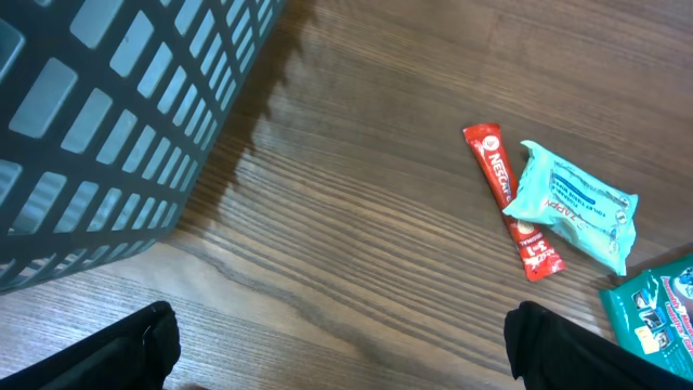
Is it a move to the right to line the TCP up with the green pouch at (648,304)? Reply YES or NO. YES
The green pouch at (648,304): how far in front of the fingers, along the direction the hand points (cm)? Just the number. 16.8
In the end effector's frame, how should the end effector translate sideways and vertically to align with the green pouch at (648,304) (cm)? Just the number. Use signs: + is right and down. (27.0, 15.3)
